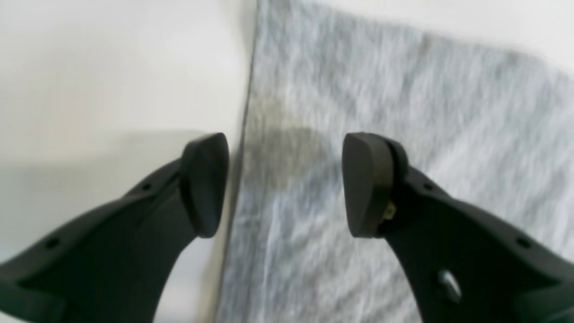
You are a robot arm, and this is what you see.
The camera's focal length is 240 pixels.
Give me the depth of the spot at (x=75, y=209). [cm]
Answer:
11.3cm
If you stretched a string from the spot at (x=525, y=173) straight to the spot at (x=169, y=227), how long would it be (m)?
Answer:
0.193m
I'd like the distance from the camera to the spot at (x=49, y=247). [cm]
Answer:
5.1cm
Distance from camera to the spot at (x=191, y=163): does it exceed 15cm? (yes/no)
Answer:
No
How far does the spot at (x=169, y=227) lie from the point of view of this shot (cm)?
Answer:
7.7cm
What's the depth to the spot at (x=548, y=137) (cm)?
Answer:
14.9cm
